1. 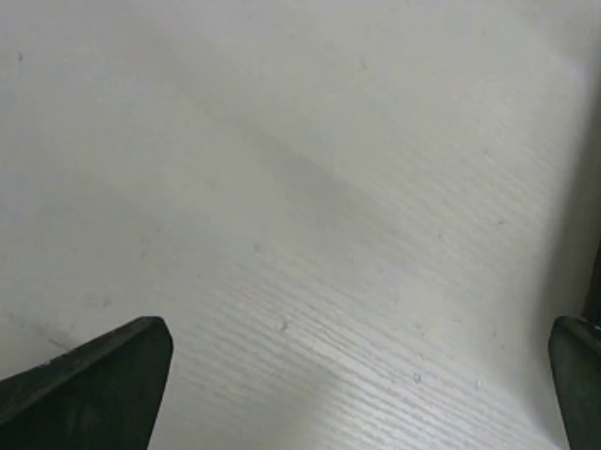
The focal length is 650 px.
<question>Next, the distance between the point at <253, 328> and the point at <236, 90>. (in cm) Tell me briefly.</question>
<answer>Roughly 8 cm in a straight line.</answer>
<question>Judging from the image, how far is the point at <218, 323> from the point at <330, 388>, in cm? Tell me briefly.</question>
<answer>Looks like 4 cm.</answer>
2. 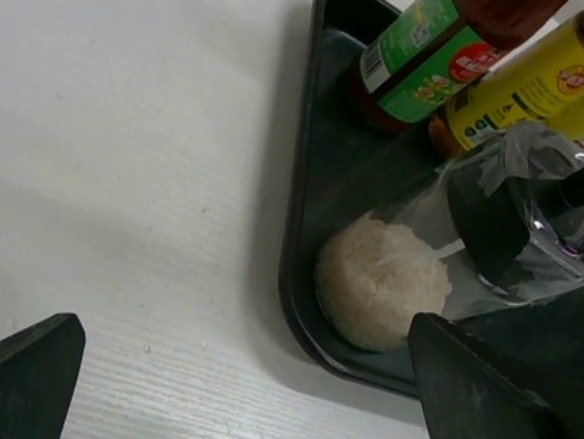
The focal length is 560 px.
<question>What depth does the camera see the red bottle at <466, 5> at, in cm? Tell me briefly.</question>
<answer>27 cm or so.</answer>
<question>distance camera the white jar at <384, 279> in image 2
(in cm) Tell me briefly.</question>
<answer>It's roughly 24 cm from the lens.</answer>
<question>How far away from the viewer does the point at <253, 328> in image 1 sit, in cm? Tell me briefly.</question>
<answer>It's roughly 20 cm from the lens.</answer>
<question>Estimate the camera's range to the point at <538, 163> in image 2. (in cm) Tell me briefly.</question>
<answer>Looks like 20 cm.</answer>
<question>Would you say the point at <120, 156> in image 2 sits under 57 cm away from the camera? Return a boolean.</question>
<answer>True</answer>
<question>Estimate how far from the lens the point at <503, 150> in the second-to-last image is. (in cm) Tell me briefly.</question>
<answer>Roughly 25 cm from the viewpoint.</answer>
